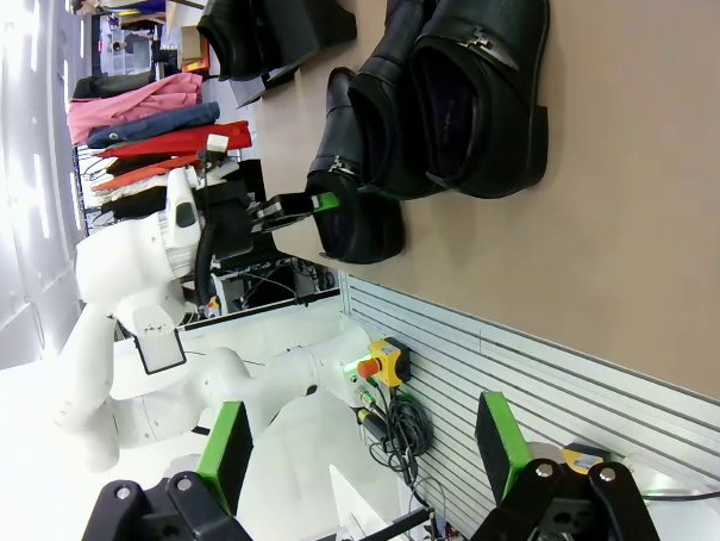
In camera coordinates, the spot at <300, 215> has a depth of 526 millimetres.
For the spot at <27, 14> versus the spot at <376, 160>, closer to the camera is the spot at <376, 160>.
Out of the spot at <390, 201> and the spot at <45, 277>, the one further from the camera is the spot at <45, 277>.
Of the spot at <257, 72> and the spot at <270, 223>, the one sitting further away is the spot at <257, 72>.
